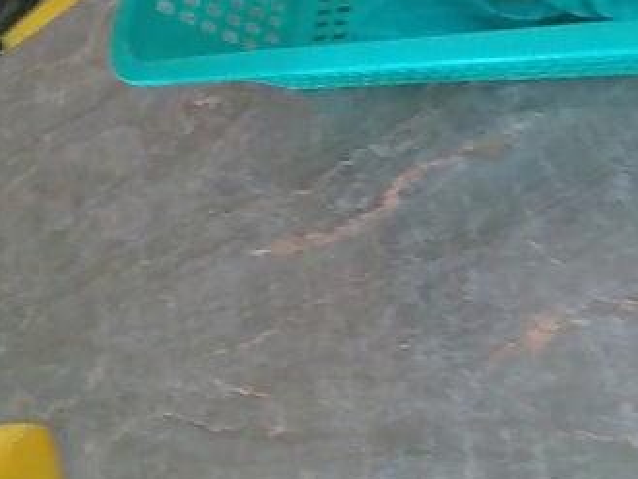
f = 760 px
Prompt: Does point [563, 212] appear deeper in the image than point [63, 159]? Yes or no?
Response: No

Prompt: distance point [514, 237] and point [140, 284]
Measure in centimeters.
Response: Around 26.2 centimeters

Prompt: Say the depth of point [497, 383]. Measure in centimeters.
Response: Around 35.3 centimeters

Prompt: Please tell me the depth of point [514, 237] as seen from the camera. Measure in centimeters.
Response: Around 36.1 centimeters

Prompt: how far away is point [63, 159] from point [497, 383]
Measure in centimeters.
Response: Around 38.8 centimeters

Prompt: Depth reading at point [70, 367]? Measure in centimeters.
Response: Around 54.1 centimeters

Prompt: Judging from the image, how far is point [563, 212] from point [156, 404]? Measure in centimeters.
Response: Around 27.5 centimeters

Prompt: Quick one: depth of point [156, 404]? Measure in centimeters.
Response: Around 48.6 centimeters

